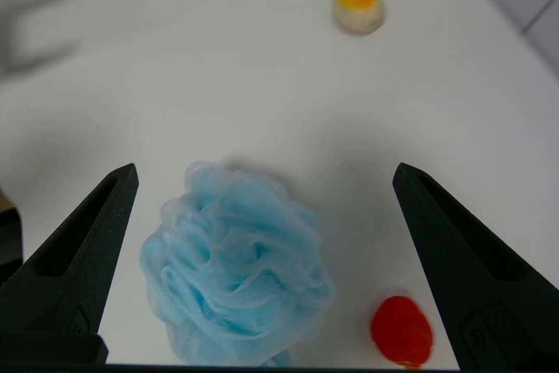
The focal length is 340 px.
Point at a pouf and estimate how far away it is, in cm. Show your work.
Location: (233, 269)
Edge pixels: (160, 226), (313, 325)
Apparent span = √((313 − 160)² + (325 − 226)²) = 182 px
Physical span ≈ 12.4 cm
Depth = focal length × physical span / apparent span = 340 × 12.4 / 182 = 23.2 cm
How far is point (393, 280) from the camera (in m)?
0.295
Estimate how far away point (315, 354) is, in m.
0.277
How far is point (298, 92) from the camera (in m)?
0.382
